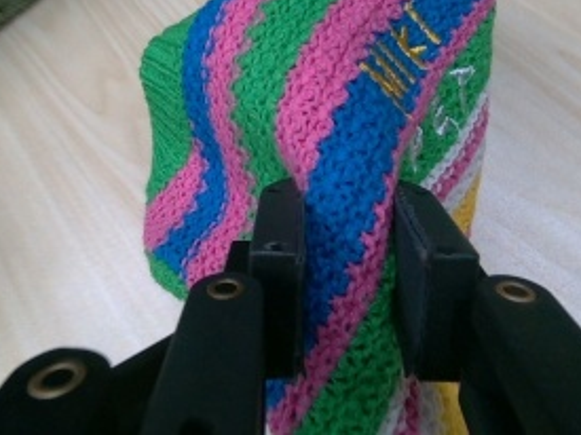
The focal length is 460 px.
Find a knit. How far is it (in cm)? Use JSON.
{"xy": [315, 81], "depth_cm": 9.9}
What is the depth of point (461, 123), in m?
0.119
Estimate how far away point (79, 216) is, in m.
0.235
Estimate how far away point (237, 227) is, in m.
0.130
